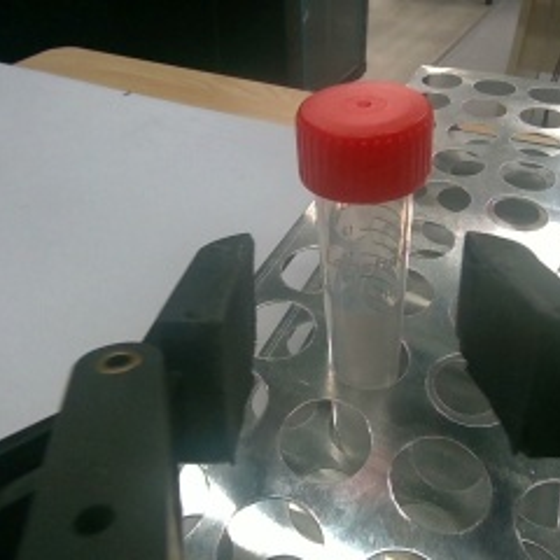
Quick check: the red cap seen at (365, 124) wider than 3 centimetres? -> nope
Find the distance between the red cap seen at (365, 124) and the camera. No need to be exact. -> 6 centimetres
